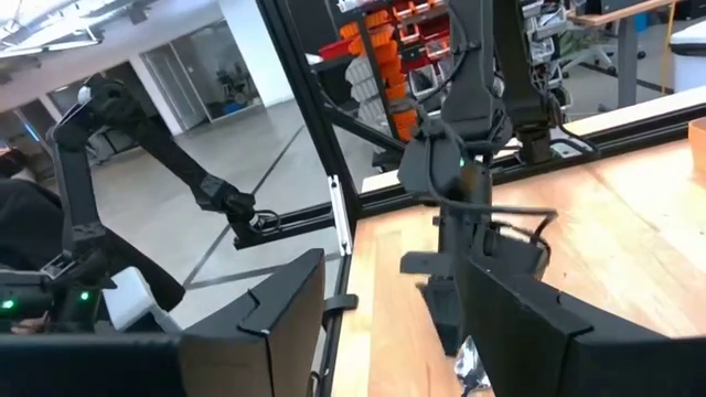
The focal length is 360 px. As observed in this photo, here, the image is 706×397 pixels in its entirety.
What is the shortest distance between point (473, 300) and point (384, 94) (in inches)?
106.58

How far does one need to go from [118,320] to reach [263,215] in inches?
16.71

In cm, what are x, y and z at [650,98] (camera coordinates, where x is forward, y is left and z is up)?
(236.7, -198.5, 69.0)

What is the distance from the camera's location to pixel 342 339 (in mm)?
470

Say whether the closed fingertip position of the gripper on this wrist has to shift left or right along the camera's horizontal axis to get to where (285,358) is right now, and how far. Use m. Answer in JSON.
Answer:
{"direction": "left", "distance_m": 0.024}

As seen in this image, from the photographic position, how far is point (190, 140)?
5301mm

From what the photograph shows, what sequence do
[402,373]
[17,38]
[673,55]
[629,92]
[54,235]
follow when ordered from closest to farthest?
[402,373] < [54,235] < [673,55] < [629,92] < [17,38]

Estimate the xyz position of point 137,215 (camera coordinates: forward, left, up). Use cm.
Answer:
(391.8, 240.9, -15.8)

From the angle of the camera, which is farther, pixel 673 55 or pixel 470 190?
pixel 673 55

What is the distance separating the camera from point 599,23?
1.823m

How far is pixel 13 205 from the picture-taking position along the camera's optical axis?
913mm

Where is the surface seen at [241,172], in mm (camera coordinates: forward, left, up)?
(4024, 1285, 325)

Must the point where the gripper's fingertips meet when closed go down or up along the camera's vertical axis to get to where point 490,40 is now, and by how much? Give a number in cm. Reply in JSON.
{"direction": "up", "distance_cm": 19.9}

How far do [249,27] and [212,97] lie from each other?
1.152m

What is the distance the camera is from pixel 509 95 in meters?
0.582

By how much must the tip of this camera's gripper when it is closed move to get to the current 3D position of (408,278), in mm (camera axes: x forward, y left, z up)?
(419, -69, -96)

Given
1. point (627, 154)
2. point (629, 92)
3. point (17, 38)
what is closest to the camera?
point (627, 154)

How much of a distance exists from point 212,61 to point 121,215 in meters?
2.492

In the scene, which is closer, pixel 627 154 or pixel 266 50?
pixel 627 154

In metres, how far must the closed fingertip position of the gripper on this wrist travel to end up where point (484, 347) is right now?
0.035

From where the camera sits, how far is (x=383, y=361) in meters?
0.419

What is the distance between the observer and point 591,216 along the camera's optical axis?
1.662 ft

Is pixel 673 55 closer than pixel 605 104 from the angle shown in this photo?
Yes

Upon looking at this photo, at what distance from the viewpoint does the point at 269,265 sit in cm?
229.9

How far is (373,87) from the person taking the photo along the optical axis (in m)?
2.640

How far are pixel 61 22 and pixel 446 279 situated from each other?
19.298 ft

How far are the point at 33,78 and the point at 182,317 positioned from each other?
458.4 cm
